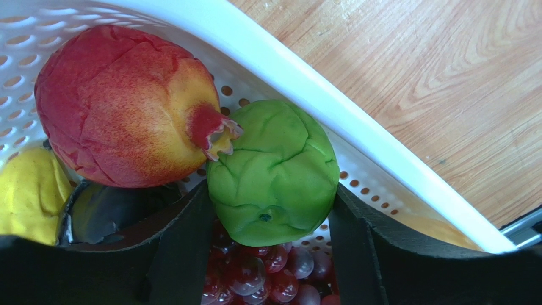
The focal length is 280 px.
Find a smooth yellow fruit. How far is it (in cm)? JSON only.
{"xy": [36, 189], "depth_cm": 13.7}
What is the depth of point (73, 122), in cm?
8.7
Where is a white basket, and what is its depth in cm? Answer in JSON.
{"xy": [253, 65], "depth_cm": 6.5}
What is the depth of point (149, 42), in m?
0.094
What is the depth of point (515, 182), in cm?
21.7
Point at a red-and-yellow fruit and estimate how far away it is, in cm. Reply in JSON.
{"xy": [136, 125], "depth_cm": 8.9}
